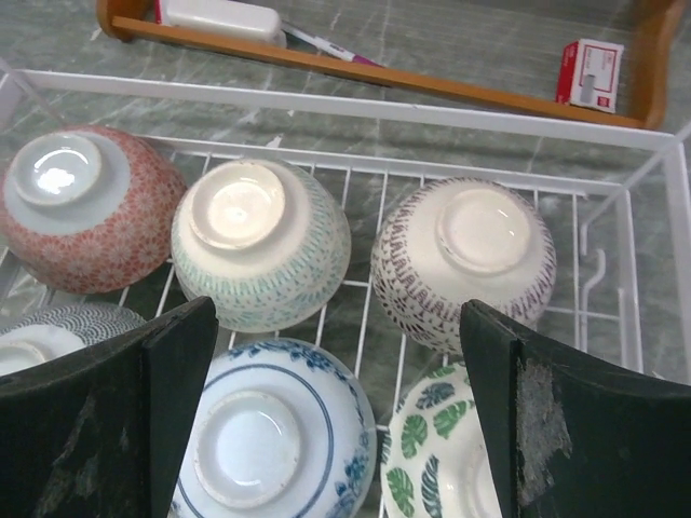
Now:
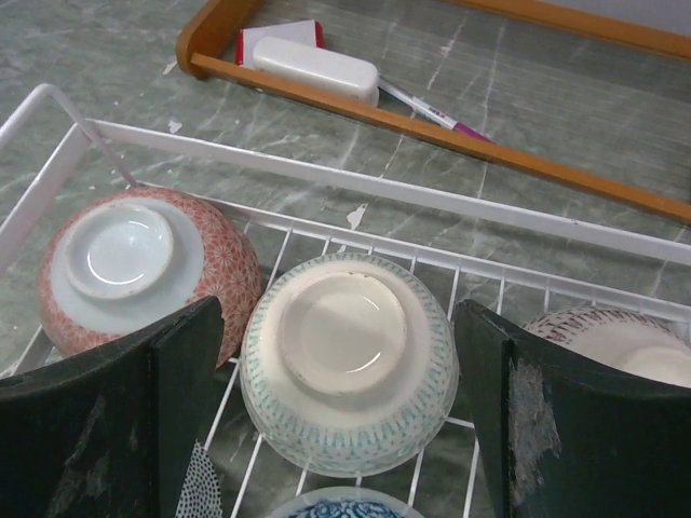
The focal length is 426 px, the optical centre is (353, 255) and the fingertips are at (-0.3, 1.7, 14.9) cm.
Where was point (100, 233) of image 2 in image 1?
[39, 158]
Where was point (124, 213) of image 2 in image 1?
[57, 140]
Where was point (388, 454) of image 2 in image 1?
[289, 301]
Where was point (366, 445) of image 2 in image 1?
[267, 291]
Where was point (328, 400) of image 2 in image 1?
[230, 256]
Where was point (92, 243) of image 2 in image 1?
[33, 166]
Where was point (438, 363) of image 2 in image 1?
[319, 226]
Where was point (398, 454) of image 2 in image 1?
[299, 303]
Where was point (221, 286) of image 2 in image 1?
[148, 195]
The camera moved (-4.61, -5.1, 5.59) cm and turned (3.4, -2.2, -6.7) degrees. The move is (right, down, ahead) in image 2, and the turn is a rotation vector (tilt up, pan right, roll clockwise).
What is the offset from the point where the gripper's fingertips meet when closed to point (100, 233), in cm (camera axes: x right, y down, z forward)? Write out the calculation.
In image 1: (39, 158)
Lens distortion: small
Without the rotation = (39, 158) rotated by (-3.4, 2.2, 6.7) degrees = (79, 153)
Disparity in y = 153 - 233 = -80 px
Pixels from centre = 153 - 255 = -102 px
Depth = (focal length × move down - pixels from centre × move ahead) / disparity = (426 × (-5.1) - (-102) × 5.59) / (-80) = (-2172.6 - (-570.18)) / (-80) = -1602.42 / (-80) = 20.0 cm
Right of the camera = (x - centre x) × depth / focal length = (100 - 353) × 20.0 / 426 = -11.9 cm
Down from the camera = (y - centre y) × depth / focal length = (233 - 255) × 20.0 / 426 = -1.0 cm
Offset = (right, down, depth) - fingertips = (-11.9, -1.0, 20.0) - (-0.3, 1.7, 14.9) = (-11.6, -2.7, 5.1) cm
Between the fingers? no
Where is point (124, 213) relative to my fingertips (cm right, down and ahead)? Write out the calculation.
In image 1: (57, 140)
Lens distortion: small
Without the rotation = (57, 140) rotated by (-3.4, 2.2, 6.7) degrees = (98, 138)
Disparity in y = 138 - 213 = -75 px
Pixels from centre = 138 - 255 = -117 px
Depth = (focal length × move down - pixels from centre × move ahead) / disparity = (426 × (-5.1) - (-117) × 5.59) / (-75) = (-2172.6 - (-654.03)) / (-75) = -1518.57 / (-75) = 20.2 cm
Right of the camera = (x - centre x) × depth / focal length = (124 - 353) × 20.2 / 426 = -10.9 cm
Down from the camera = (y - centre y) × depth / focal length = (213 - 255) × 20.2 / 426 = -2.0 cm
Offset = (right, down, depth) - fingertips = (-10.9, -2.0, 20.2) - (-0.3, 1.7, 14.9) = (-10.6, -3.7, 5.3) cm
Between the fingers? no
